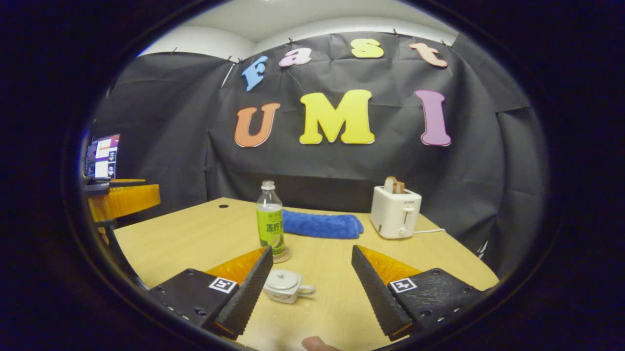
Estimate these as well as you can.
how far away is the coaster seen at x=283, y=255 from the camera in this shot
0.391 meters.

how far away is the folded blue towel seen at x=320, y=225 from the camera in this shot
0.593 meters.

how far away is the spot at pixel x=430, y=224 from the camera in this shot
0.546 meters.

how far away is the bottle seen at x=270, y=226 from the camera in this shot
0.344 meters.

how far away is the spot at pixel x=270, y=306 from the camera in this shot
0.204 meters.

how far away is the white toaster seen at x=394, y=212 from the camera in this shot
0.448 meters.

